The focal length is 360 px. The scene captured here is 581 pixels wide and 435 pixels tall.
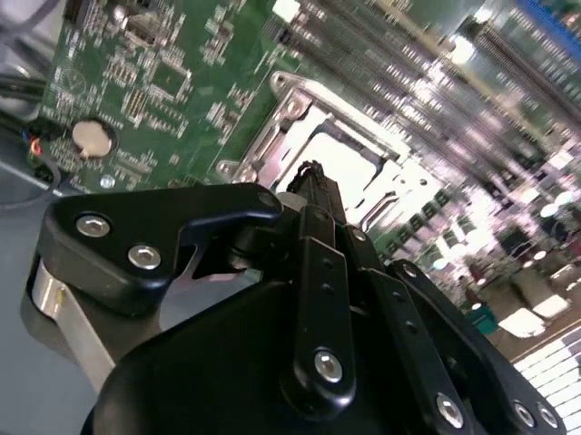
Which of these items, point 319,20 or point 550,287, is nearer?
point 319,20

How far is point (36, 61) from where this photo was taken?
0.614ft

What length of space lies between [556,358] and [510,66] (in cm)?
20.9

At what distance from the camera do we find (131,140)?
19.3cm

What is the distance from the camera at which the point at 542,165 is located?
176mm

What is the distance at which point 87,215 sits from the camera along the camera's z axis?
0.254 ft

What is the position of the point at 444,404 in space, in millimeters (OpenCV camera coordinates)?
(29, 36, 67)

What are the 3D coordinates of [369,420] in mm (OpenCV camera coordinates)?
(15, 39, 66)

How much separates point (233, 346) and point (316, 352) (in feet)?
0.052

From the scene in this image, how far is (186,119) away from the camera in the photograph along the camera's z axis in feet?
0.609

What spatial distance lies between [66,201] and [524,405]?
0.369ft

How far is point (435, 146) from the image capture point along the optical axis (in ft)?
0.612

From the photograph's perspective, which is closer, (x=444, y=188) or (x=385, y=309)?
(x=385, y=309)

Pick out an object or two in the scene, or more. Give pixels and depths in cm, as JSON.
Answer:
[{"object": "pale cpu", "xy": [345, 159], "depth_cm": 18.6}]

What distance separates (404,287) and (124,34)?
164 millimetres

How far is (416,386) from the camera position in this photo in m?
0.069

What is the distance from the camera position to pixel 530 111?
0.176 m

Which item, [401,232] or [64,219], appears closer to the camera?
[64,219]
